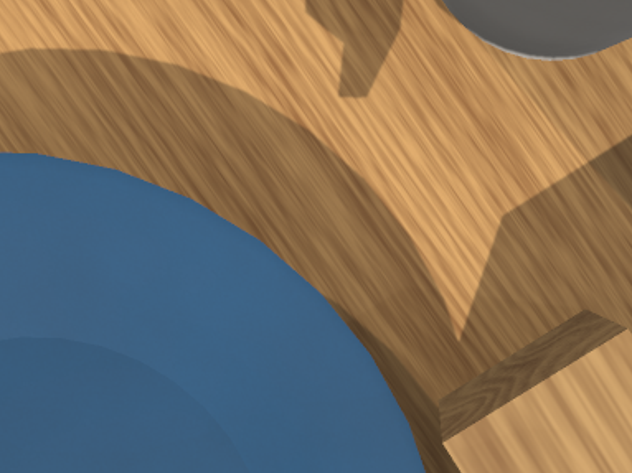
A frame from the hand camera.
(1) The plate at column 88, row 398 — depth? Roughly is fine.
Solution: 20 centimeters
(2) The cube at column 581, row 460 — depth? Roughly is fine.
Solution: 15 centimeters
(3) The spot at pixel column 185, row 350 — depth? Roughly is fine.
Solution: 19 centimeters
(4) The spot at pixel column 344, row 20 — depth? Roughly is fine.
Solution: 20 centimeters
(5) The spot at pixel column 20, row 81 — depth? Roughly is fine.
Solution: 21 centimeters
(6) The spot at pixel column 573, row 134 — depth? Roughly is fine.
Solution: 19 centimeters
